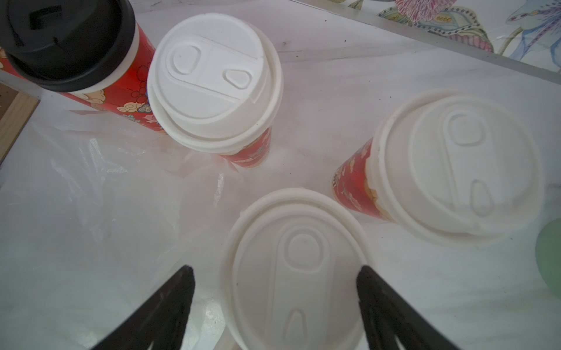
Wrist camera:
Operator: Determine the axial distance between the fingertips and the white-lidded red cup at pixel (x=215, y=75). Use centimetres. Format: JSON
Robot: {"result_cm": 6.5}
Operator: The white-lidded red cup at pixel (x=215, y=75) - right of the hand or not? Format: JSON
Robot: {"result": false}
